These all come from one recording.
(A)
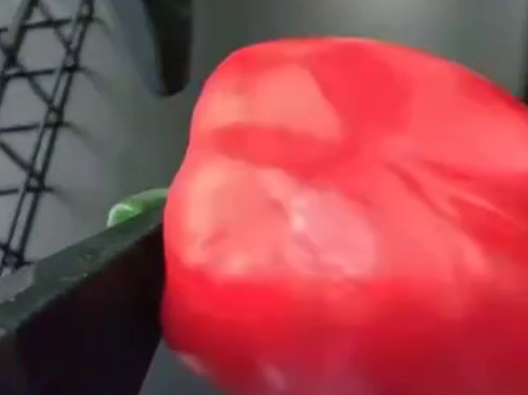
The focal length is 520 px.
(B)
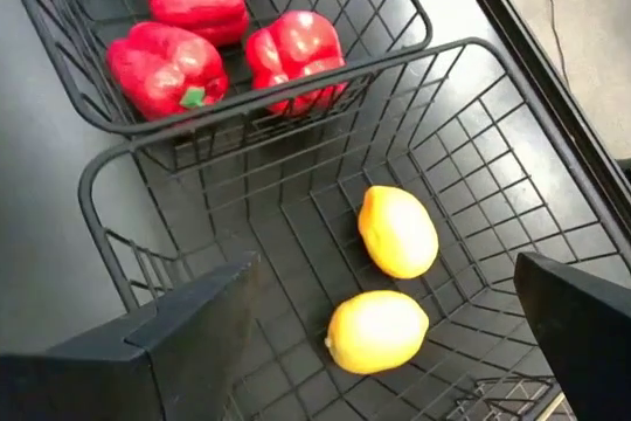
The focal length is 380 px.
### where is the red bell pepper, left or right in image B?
left

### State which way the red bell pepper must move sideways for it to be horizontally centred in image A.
left

